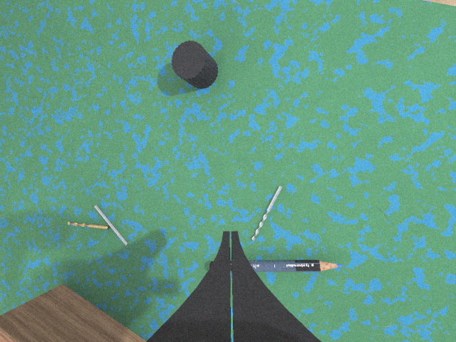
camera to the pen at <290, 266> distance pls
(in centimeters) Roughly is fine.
21 cm
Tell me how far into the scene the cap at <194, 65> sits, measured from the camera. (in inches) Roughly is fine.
8 in
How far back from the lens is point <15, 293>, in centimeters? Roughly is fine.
32 cm
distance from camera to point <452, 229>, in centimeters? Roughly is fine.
18 cm
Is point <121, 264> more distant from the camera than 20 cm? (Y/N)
Y
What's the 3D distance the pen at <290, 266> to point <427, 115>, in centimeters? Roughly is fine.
16 cm
